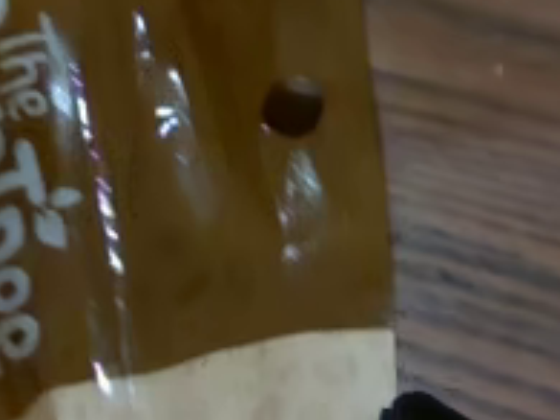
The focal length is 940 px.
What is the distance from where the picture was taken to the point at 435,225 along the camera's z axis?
134 mm

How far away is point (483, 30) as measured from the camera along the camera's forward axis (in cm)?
12.3

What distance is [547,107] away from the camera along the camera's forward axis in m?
0.13

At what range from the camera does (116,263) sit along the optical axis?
0.12 metres

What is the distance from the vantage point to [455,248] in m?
0.14

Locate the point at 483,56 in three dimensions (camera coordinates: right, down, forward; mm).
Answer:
(24, -19, 124)

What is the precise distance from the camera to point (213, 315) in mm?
127

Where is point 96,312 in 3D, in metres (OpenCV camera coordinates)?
(-0.024, 0.013, 0.122)

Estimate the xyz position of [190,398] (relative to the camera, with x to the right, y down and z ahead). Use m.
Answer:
(-0.013, 0.025, 0.131)

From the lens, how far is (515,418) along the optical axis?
5.76 inches

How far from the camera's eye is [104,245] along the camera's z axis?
11.8cm

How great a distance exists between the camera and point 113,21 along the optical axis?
108 millimetres
